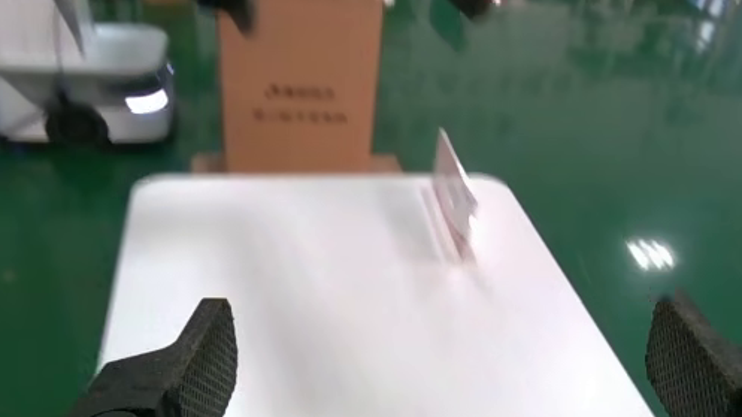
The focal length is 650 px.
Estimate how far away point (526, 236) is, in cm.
89.0
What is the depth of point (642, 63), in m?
3.249
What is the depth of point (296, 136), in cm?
153.8
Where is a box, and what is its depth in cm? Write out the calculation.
Location: (300, 65)
Opposite edges: (220, 66), (378, 66)
Size in the image = 378 - 220 = 158 px
True size ≈ 34.8 cm
Depth = focal length × true size / size in the image = 650 × 34.8 / 158 = 143.2 cm
